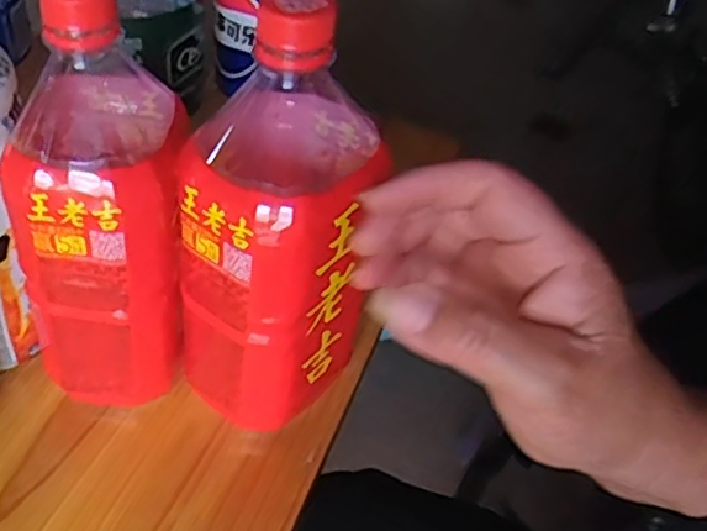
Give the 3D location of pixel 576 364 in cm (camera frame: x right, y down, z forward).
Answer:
(6.6, 3.2, 24.5)

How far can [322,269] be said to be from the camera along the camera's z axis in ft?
1.079

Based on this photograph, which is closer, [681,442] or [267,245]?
[681,442]

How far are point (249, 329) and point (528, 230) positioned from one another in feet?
0.450

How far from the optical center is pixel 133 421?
39.5cm

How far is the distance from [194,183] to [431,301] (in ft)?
0.398

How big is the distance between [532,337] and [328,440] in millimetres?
185

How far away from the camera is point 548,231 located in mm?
254

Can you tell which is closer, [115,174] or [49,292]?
[115,174]

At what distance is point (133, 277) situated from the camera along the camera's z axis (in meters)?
0.326

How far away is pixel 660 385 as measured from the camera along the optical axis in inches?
10.52

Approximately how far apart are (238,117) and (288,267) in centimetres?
8.9

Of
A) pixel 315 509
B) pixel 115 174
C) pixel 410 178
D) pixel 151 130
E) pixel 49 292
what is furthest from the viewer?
pixel 315 509

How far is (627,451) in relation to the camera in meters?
0.259

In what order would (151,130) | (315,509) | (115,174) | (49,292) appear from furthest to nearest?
(315,509), (151,130), (49,292), (115,174)

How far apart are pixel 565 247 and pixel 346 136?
0.147 meters

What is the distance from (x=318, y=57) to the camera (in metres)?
0.288

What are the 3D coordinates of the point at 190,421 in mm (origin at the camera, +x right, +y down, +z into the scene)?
(-91, 87, 396)

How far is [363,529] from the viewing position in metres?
0.458

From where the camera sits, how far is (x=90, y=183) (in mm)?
294

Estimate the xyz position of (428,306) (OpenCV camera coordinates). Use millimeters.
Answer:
(22, 14, 245)

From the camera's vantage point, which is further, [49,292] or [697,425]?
[49,292]

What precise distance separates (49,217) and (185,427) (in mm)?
149
